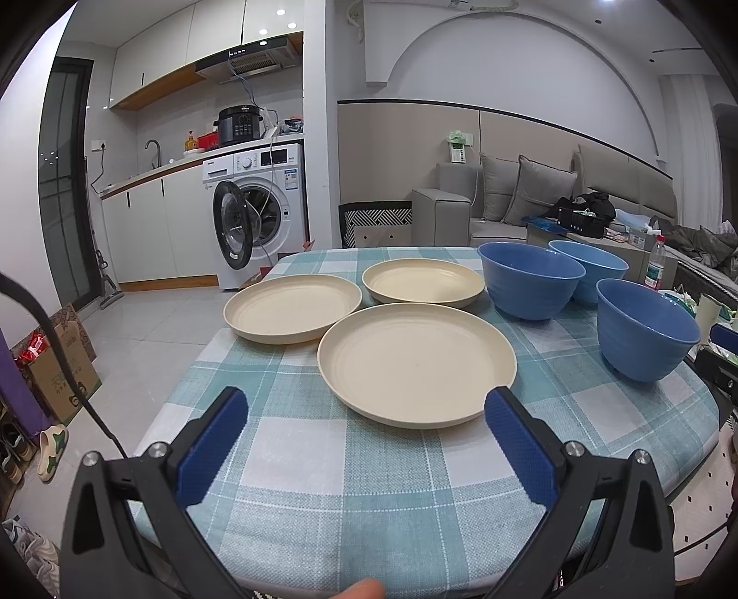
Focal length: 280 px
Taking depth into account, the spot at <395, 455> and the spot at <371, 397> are six centimetres apart.
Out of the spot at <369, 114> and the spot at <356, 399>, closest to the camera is the spot at <356, 399>.
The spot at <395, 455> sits nineteen centimetres from the camera.
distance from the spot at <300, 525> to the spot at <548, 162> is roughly two hundred fifty-five centimetres
